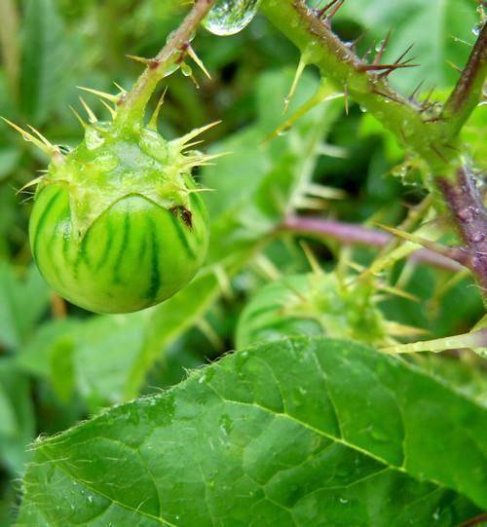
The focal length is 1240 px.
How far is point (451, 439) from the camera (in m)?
0.161
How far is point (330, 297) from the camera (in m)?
0.238
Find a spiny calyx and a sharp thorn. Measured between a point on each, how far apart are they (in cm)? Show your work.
Spiny calyx: pixel (125, 171), depth ~ 17.2 cm
Sharp thorn: pixel (294, 83), depth ~ 17.1 cm
Offset across the image ~ 2.6 cm
Depth offset = 17.2 - 17.1 = 0.1 cm
Total distance = sqrt(offset across the image**2 + depth offset**2) = sqrt(2.6**2 + 0.1**2) = 2.6 cm
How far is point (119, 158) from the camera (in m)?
0.173
